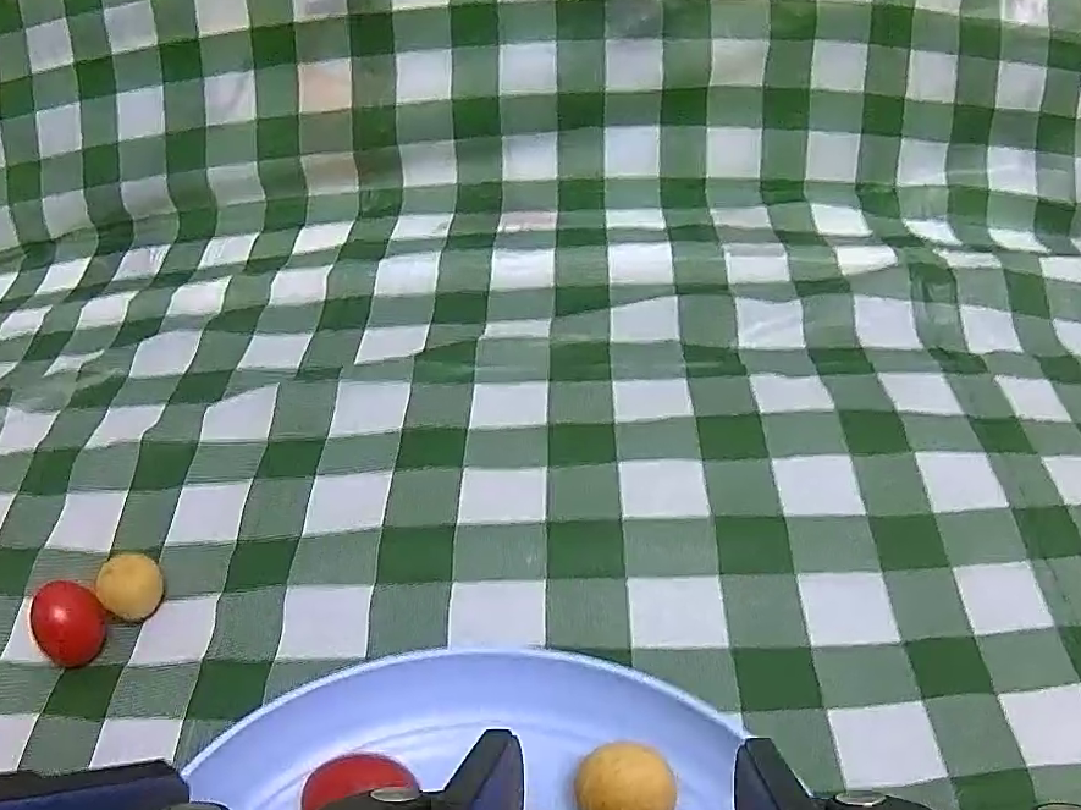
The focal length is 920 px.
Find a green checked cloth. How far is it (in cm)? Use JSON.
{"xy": [884, 238], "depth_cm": 49.6}
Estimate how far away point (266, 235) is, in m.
0.507
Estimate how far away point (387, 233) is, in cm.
49.6
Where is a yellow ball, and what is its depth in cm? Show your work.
Location: (627, 789)
Edge pixels: (574, 789), (676, 789)
Apparent size = 676 − 574 = 102 px
Real size ≈ 2.7 cm
Depth = focal length × real size ÷ apparent size = 920 × 2.7 ÷ 102 = 24.4 cm
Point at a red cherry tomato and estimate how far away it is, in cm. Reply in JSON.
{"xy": [64, 612], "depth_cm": 28.1}
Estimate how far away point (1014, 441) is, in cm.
37.9
